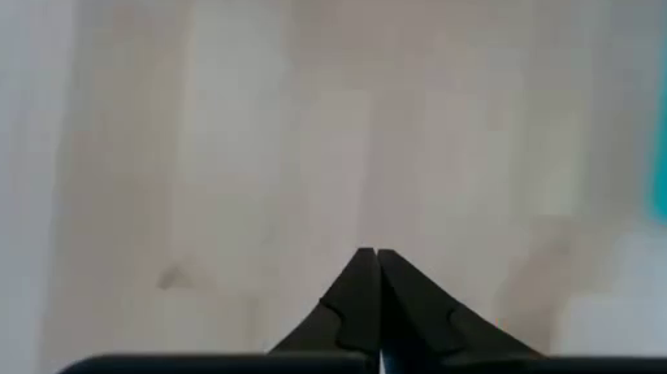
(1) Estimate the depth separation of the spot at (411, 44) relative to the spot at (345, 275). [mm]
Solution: 141
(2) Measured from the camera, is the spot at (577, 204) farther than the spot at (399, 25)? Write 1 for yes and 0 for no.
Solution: 1
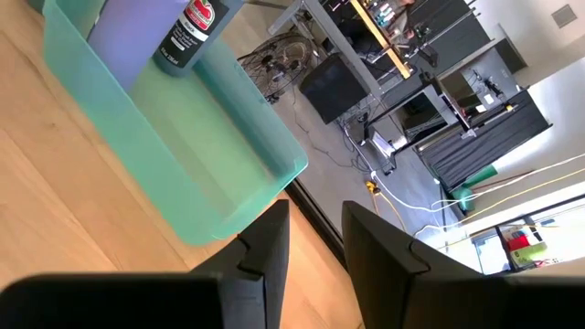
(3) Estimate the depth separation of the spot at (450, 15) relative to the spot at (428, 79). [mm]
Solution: 459
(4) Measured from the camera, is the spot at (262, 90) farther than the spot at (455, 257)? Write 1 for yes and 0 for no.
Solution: 0
